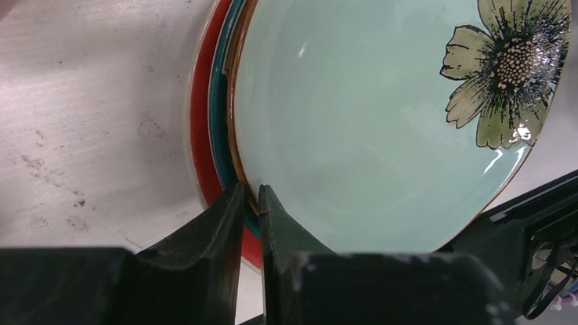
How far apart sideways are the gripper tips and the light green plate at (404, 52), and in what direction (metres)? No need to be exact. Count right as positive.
0.08
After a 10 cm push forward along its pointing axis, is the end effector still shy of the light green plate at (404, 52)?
no
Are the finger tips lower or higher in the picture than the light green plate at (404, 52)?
lower
